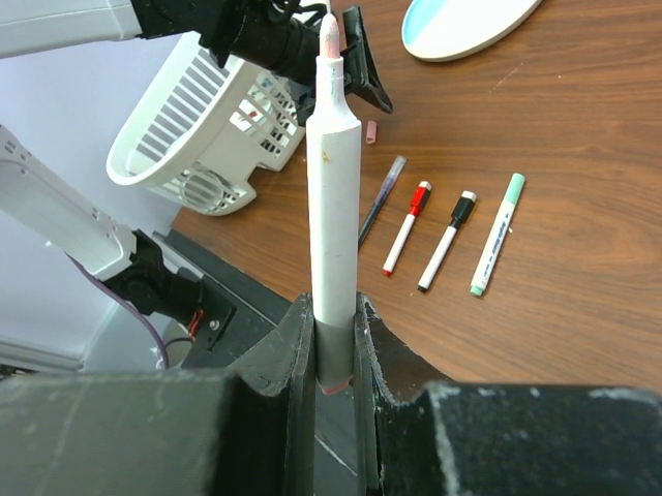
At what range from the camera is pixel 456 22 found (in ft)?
1.747

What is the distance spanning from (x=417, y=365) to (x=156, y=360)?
0.652 metres

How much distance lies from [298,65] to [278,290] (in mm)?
274

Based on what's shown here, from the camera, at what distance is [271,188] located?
2.135 ft

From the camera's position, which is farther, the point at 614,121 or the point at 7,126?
the point at 7,126

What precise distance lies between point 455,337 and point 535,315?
0.069 metres

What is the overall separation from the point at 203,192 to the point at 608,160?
20.74 inches

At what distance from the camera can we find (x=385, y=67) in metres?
0.599

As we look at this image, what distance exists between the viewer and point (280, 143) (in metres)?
0.663

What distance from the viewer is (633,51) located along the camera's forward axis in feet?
1.219

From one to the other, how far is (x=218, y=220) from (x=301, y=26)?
0.388 m

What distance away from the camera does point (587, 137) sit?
0.365 metres

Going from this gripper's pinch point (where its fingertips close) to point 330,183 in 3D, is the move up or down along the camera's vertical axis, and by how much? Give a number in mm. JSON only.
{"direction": "up", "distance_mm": 34}

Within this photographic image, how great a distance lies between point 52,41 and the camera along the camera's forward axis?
1.093 feet

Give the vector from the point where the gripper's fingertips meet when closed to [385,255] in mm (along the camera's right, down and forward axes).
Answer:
(52, -16, 302)

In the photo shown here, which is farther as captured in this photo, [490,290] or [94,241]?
[94,241]

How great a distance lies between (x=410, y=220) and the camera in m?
0.439

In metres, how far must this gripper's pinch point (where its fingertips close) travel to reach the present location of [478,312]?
0.247

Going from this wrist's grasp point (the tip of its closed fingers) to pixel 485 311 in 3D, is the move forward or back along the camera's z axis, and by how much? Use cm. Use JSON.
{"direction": "forward", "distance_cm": 20.7}

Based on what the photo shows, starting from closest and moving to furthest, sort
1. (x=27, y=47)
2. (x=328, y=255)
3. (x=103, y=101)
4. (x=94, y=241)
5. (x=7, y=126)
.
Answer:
1. (x=328, y=255)
2. (x=27, y=47)
3. (x=94, y=241)
4. (x=7, y=126)
5. (x=103, y=101)

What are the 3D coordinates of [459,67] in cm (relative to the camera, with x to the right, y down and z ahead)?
(15.0, -23.3, 50.3)

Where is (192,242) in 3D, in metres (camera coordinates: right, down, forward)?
(-0.266, -0.022, 0.739)

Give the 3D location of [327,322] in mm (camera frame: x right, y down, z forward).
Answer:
(-3, 19, 115)

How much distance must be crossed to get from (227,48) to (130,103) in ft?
1.579

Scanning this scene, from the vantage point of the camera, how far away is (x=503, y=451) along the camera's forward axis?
0.030 metres

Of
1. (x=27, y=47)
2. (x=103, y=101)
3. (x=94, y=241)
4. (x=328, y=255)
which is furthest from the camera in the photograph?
(x=103, y=101)

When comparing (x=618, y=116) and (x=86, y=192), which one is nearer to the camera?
(x=618, y=116)
